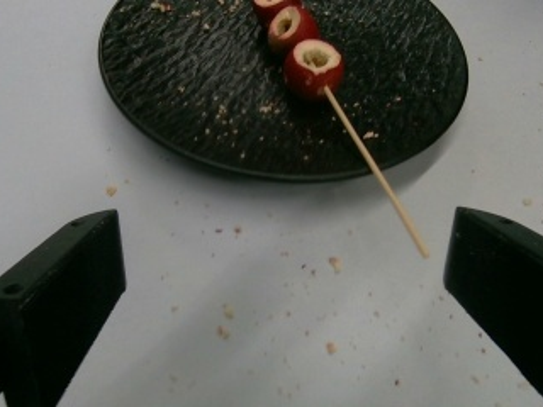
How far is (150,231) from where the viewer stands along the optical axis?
166 millimetres

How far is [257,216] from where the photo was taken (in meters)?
0.175

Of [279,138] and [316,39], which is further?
[316,39]

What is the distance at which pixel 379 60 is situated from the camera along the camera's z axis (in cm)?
22.6

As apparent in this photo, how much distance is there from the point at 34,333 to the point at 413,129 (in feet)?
0.584

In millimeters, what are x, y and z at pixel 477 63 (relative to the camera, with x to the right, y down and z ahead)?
(135, -92, 251)

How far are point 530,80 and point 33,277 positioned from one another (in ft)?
0.960

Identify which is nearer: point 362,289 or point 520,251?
point 520,251

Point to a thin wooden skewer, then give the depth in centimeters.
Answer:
(374, 167), 16.6 centimeters

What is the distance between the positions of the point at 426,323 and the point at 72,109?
209 millimetres

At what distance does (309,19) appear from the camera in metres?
0.209

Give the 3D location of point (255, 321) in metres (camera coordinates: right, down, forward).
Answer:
(-0.007, 0.048, 0.150)

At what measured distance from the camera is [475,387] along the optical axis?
0.477 feet

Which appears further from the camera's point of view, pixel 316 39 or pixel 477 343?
pixel 316 39

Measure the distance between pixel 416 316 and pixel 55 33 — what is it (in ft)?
0.883

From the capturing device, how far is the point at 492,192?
0.195m

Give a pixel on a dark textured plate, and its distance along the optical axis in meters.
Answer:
(201,94), 0.197 meters

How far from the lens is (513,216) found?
189mm

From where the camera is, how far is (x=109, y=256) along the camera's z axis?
0.085 metres
